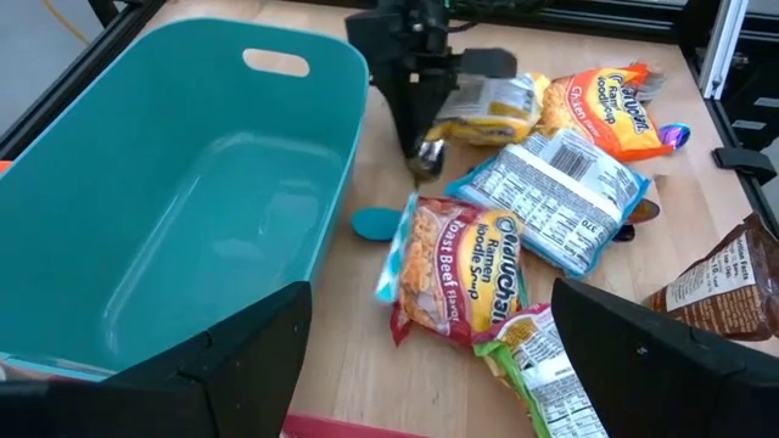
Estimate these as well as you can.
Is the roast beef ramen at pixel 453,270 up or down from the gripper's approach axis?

Go down.

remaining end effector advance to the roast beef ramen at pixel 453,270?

166 mm ahead.

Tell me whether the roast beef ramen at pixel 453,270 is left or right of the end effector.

Right!

